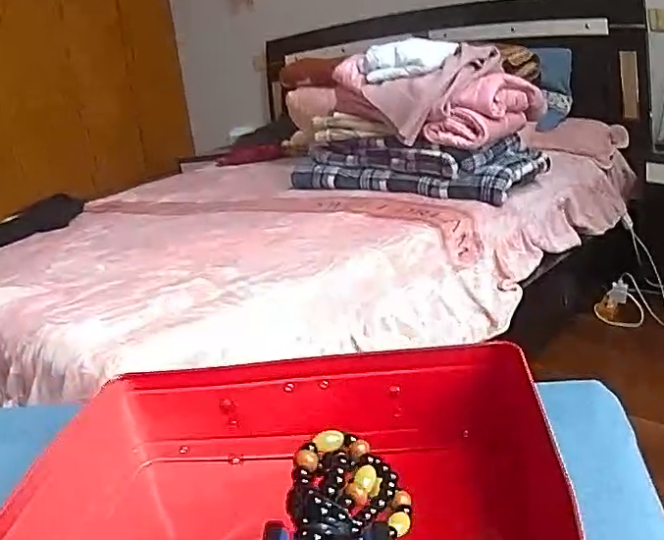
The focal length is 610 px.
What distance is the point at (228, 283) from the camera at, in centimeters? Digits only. 90.5
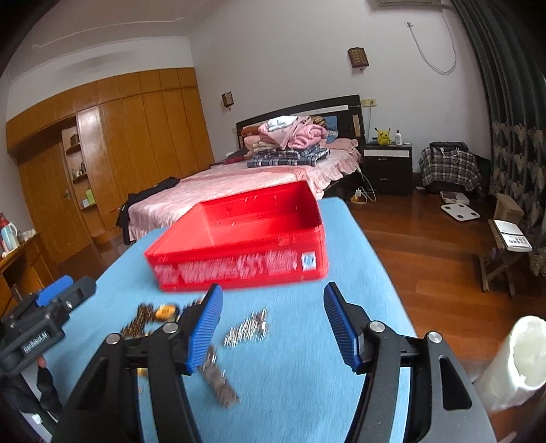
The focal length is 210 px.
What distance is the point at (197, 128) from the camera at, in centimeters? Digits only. 335.8
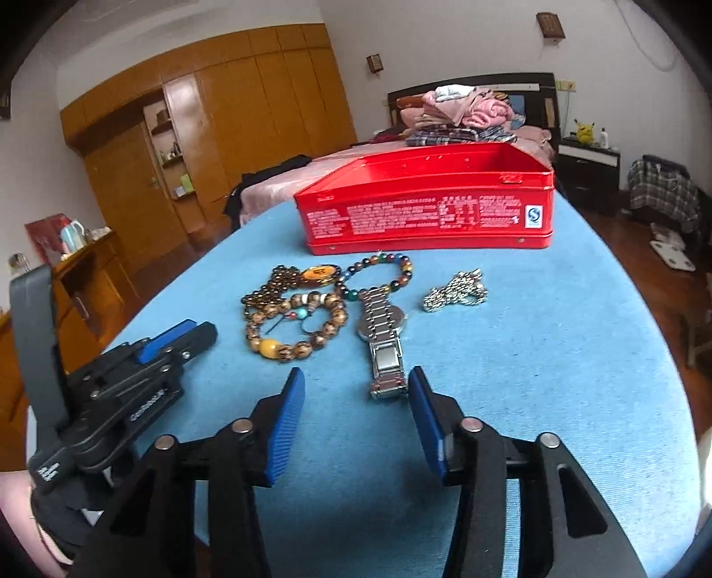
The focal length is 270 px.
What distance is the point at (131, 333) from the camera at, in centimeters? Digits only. 26.4
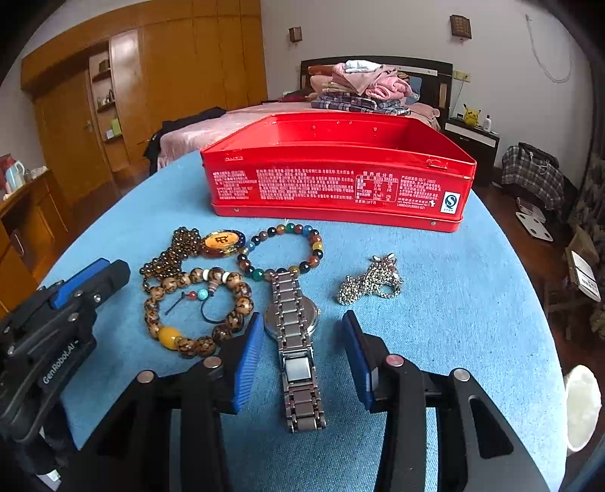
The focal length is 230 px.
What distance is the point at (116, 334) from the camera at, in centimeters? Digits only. 12.0
